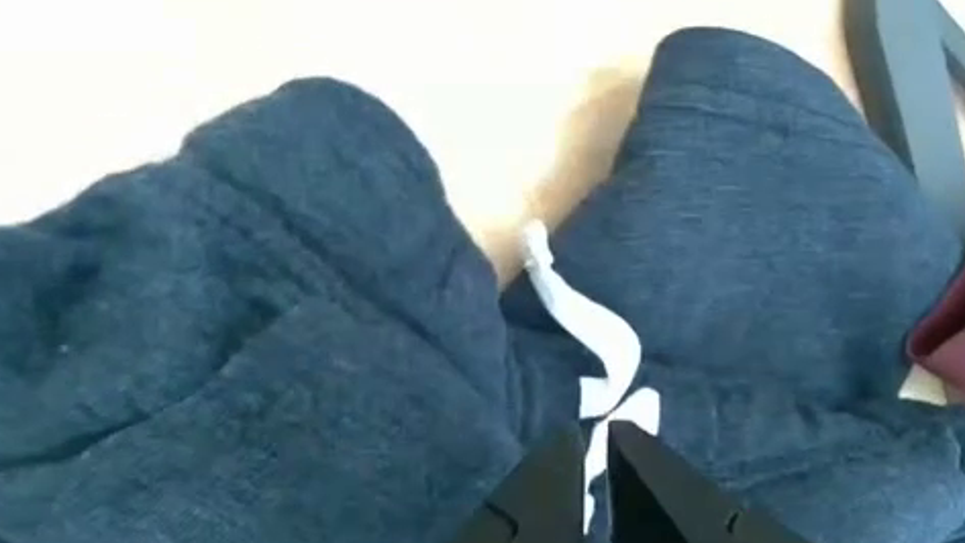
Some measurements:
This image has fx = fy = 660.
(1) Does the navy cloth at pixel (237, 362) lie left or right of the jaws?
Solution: Left
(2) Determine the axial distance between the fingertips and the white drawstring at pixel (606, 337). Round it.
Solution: Around 4 centimeters
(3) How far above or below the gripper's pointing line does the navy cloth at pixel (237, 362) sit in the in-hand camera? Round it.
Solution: Up by 2 centimeters
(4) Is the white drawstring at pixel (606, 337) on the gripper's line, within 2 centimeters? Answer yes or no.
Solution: Yes
